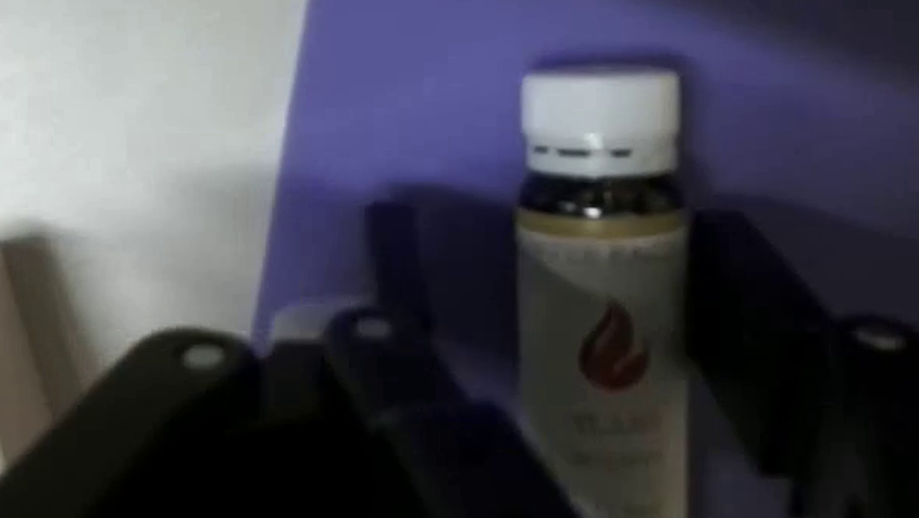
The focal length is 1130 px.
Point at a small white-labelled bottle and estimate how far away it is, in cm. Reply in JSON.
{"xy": [600, 224], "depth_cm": 15.4}
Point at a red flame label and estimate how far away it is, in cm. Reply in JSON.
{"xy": [613, 359], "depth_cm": 15.4}
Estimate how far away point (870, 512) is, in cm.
9.3
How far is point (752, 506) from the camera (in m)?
0.18
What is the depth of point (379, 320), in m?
0.13
